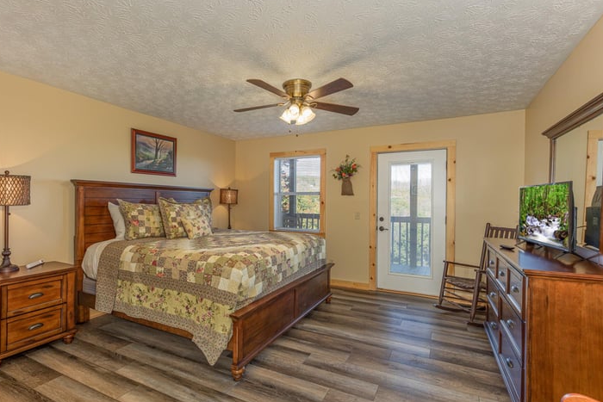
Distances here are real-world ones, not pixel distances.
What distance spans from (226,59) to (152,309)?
2.19 metres

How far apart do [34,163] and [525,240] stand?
4.60 meters

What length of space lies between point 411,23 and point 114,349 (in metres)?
3.48

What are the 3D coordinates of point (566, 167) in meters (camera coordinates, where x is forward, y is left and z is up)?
(2.58, -2.10, 0.26)

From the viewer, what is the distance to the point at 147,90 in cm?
323

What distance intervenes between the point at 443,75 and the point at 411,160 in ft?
5.81

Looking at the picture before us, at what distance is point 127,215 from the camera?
336 centimetres

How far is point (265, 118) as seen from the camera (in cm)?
429

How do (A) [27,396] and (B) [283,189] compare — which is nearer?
(A) [27,396]

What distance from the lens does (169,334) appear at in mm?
3058

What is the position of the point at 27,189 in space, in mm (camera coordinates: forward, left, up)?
(2617, 2354, 94)

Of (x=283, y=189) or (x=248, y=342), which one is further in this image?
(x=283, y=189)

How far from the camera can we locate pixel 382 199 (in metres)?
4.72

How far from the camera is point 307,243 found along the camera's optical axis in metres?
3.62

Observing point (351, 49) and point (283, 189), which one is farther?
point (283, 189)

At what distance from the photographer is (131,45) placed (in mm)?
2299

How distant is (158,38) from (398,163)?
3480 millimetres

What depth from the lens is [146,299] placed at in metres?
2.68

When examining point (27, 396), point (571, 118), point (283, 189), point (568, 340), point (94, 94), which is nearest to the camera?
point (568, 340)

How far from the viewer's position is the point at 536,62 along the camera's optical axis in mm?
2639

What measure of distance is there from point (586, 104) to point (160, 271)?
3.35 metres

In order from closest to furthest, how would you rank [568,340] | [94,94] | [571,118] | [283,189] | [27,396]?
[568,340], [27,396], [571,118], [94,94], [283,189]

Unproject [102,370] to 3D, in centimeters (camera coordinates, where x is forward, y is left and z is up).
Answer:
(236, 155, -132)
